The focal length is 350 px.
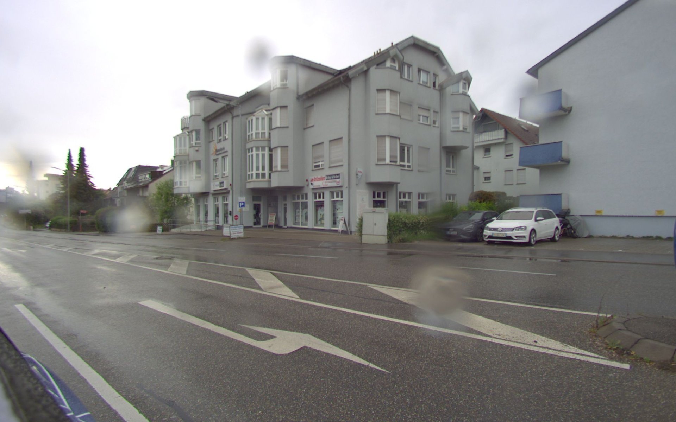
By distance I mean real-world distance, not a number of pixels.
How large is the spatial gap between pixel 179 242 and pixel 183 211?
62.0 ft

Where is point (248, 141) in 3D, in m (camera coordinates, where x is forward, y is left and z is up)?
(27.46, 6.58, 5.22)

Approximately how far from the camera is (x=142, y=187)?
5599 centimetres

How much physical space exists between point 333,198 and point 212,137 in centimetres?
1472

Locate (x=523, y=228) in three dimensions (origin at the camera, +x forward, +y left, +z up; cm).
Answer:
(1326, -719, -68)

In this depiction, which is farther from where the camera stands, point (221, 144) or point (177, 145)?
point (177, 145)

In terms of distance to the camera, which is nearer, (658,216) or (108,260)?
(108,260)

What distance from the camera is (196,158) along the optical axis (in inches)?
1257

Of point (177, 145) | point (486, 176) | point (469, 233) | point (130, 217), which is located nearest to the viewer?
point (469, 233)

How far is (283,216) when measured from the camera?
28.1 meters

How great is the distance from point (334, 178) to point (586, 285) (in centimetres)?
1471

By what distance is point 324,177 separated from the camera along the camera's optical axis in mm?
23144

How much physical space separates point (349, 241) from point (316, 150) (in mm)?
8399

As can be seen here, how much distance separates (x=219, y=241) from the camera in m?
21.5

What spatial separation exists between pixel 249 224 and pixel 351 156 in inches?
447

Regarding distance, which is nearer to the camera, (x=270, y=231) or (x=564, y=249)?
(x=564, y=249)

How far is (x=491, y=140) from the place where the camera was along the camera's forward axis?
37.9m

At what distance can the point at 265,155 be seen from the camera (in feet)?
86.5

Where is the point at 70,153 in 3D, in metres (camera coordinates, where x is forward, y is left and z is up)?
(79.66, 59.52, 12.41)

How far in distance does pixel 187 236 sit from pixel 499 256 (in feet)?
74.5

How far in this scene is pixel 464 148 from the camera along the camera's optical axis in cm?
2692

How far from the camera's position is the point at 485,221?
1384cm

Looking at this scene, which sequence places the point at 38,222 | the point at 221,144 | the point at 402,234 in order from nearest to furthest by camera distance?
the point at 402,234 < the point at 221,144 < the point at 38,222
